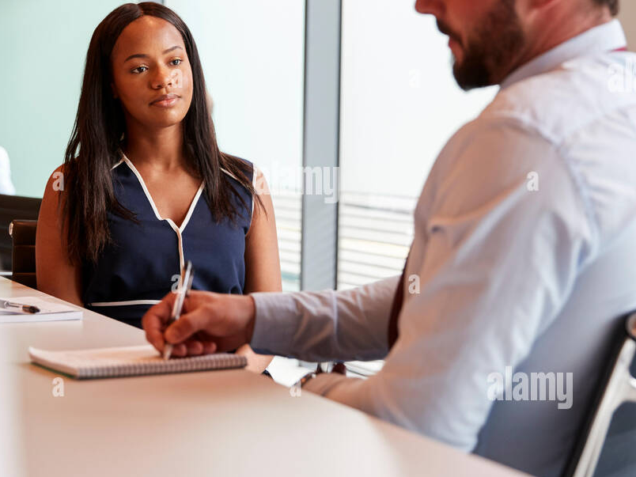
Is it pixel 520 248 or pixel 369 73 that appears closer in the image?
pixel 520 248

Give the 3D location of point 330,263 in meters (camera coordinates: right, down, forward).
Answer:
(0.06, 0.13, 5.25)

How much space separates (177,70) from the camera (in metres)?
2.35

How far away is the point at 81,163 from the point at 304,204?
9.90 ft

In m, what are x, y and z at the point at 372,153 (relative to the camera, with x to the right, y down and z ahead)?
(0.27, -0.42, 4.88)

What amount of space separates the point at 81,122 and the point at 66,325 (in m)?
0.73

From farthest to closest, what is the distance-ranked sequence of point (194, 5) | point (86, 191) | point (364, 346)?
point (194, 5) > point (86, 191) > point (364, 346)

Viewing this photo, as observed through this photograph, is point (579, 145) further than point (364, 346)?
No

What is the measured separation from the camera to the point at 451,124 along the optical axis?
431 centimetres

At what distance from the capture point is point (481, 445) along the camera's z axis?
1151 millimetres

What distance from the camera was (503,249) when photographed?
1.04 metres

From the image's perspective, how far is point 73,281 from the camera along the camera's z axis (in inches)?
89.8

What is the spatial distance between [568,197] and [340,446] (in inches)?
14.0

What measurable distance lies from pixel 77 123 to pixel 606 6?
57.1 inches

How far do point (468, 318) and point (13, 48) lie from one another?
679 centimetres

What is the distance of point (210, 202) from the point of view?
2.33 m

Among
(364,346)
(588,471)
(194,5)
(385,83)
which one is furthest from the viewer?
(194,5)

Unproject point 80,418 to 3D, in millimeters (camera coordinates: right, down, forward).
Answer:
(-277, 209, 1145)

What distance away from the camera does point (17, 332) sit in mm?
1692

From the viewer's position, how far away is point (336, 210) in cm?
521

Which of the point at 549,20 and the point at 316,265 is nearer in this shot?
the point at 549,20

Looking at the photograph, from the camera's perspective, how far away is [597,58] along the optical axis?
121 centimetres

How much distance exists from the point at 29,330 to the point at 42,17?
6.07 meters
